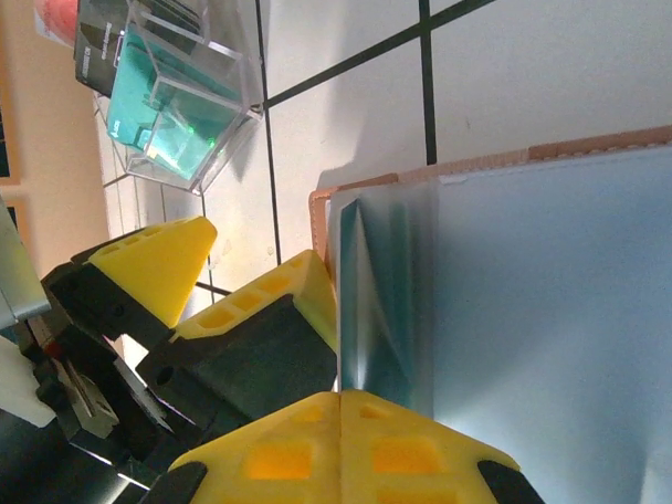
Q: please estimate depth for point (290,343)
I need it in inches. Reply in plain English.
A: The distance between the lens and point (290,343) is 5.4 inches.
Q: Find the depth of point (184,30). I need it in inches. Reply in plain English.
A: The distance between the camera and point (184,30) comes out to 7.9 inches.
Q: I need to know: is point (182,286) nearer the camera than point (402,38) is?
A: No
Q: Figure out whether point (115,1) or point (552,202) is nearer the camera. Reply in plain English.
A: From the camera's viewpoint, the closer of point (552,202) and point (115,1) is point (552,202).
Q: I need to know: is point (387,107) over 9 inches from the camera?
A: No
